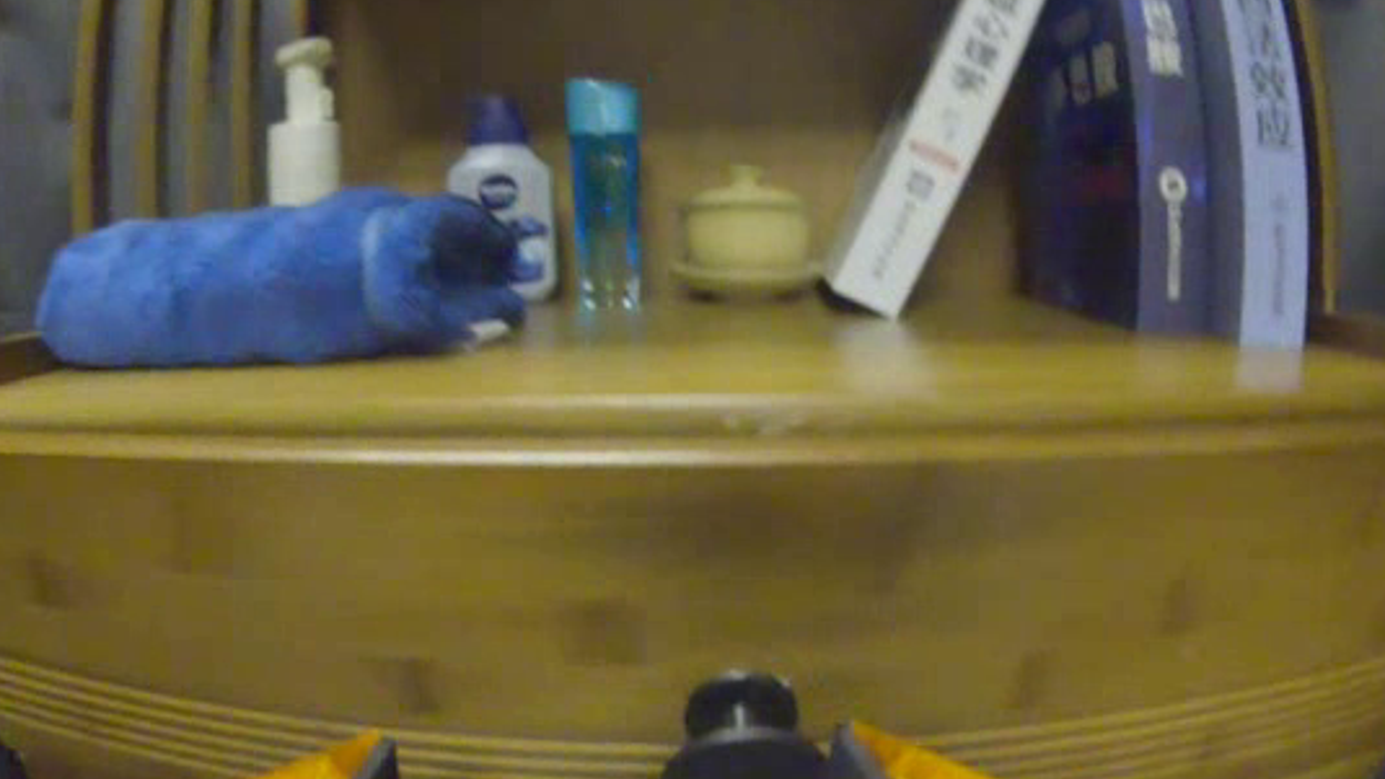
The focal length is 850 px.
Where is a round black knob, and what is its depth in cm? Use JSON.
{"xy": [741, 762], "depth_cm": 16.4}
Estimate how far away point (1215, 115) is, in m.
0.266
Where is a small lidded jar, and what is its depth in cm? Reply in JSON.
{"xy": [746, 231], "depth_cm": 42.1}
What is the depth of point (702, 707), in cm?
18.9
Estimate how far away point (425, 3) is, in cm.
48.9
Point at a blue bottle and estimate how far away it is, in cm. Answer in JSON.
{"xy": [604, 187], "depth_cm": 43.9}
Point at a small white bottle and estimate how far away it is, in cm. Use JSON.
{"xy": [498, 182], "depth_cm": 44.8}
